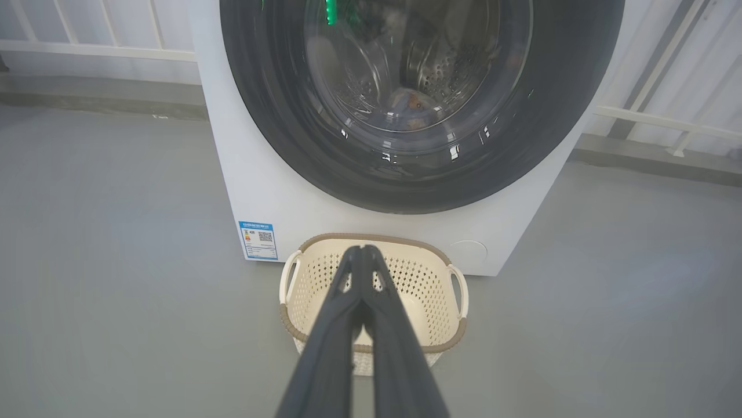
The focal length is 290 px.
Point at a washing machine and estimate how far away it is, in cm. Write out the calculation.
Location: (397, 106)
Endpoints: (214, 137), (577, 137)
Apparent span = 577 − 214 = 363 px
Physical span ≈ 55.7 cm
Depth = focal length × physical span ÷ apparent span = 290 × 55.7 ÷ 363 = 44.5 cm
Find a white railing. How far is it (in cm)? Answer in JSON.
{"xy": [130, 51], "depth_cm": 88.0}
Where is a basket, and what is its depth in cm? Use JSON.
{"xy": [421, 269], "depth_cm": 52.6}
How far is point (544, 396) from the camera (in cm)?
43.7
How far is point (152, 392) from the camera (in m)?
0.356
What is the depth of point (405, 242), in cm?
51.3
